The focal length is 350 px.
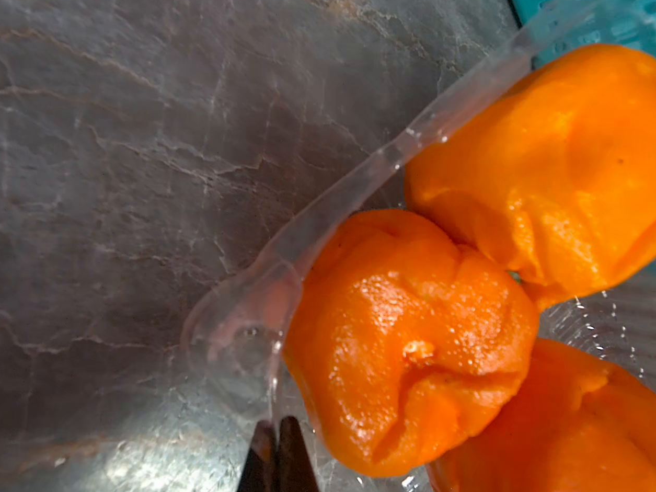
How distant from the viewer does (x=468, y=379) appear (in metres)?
0.108

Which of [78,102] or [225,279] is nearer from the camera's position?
[78,102]

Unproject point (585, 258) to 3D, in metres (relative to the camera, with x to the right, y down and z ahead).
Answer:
(0.069, 0.003, 0.108)

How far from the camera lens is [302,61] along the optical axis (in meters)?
0.138

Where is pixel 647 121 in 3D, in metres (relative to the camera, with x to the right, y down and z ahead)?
(0.085, -0.032, 0.108)

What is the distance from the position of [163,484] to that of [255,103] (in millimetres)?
129

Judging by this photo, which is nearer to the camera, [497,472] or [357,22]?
[497,472]

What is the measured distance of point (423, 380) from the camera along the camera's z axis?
104 mm

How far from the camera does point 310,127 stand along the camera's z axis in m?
0.141

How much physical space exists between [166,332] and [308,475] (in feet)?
0.212

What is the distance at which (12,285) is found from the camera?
8.7 cm

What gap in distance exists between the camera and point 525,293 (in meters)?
0.122

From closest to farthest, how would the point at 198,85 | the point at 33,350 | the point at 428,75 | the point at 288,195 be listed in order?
1. the point at 33,350
2. the point at 198,85
3. the point at 288,195
4. the point at 428,75

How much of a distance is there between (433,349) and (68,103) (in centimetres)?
12.5

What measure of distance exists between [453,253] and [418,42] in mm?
114

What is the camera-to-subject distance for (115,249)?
0.102m

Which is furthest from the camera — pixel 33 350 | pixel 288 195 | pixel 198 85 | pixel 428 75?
pixel 428 75

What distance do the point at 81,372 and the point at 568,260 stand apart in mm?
145

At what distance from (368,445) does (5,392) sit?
102mm

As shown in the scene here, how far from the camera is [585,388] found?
12.5cm

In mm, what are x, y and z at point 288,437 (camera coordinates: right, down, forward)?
(-10, 43, 85)

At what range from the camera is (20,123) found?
3.38 inches
